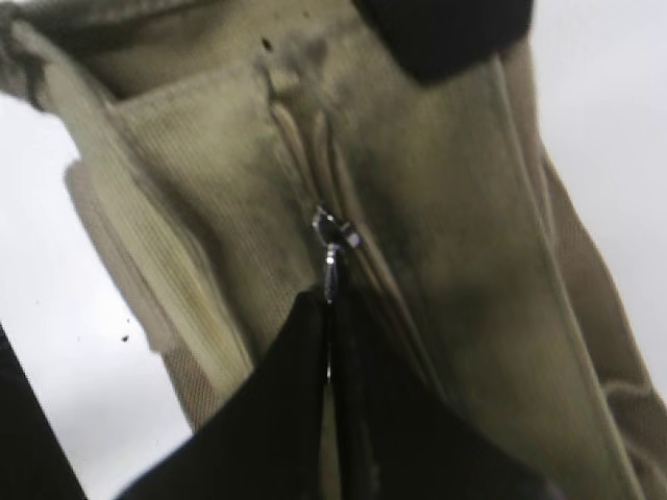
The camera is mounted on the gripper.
Query: So how far away from us is pixel (637, 238) in this picture in inches?
Result: 12.3
Query: Give me the range from the camera to pixel (343, 302). In inches, please.
Result: 4.4
Query: Give me the depth of pixel (347, 361). In inches, please.
Result: 3.5
Query: I'm trying to figure out if pixel (609, 77) or pixel (393, 368) is closer to the camera. Which?
Result: pixel (393, 368)
Query: What's the distance to pixel (75, 240) from the camera position in inches?
Result: 12.2
Query: Taking depth into account, what's the distance between pixel (75, 240) and pixel (343, 302) in inches?
Result: 10.0
Query: distance from pixel (609, 77) to pixel (393, 368) in inches?
Result: 11.7
